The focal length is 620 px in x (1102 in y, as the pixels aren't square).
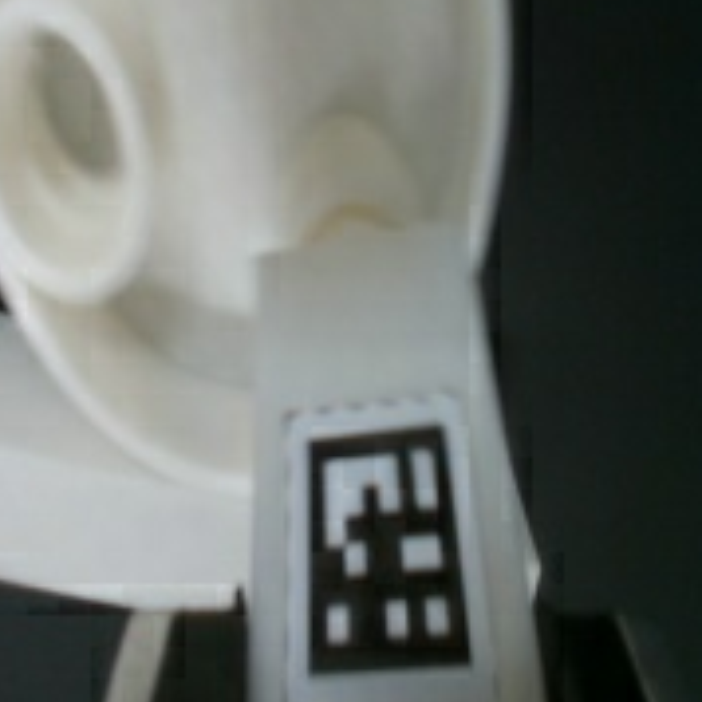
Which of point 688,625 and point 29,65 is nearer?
point 29,65

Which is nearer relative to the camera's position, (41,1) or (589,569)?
(41,1)

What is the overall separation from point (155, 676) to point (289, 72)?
8.7cm

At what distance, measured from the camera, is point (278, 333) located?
9.1 centimetres

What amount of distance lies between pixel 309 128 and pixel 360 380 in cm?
6.5

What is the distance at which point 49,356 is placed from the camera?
0.130m

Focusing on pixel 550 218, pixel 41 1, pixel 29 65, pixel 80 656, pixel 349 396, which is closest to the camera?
pixel 349 396

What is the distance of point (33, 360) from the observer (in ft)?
0.493

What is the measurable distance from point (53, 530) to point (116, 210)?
1.77 inches

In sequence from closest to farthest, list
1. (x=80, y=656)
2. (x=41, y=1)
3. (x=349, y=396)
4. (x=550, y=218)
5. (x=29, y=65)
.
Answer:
(x=349, y=396)
(x=41, y=1)
(x=29, y=65)
(x=550, y=218)
(x=80, y=656)

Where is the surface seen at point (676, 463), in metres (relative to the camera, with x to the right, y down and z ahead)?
(0.098, 0.019, 0.189)

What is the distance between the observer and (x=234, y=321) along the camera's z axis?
15.2 cm

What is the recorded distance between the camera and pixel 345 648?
2.88 inches

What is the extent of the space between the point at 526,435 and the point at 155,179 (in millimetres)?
110

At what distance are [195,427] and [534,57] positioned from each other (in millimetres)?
95

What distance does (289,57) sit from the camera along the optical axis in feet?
0.450

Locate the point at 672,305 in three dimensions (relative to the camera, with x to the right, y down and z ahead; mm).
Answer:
(89, -7, 173)

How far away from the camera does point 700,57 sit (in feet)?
0.506

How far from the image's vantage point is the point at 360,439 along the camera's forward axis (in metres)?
0.083

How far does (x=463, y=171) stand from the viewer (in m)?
0.144

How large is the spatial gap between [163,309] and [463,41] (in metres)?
0.078

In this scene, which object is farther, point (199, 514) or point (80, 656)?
point (80, 656)

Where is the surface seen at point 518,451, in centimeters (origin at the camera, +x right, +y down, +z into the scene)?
(4.9, 1.7, 18.3)
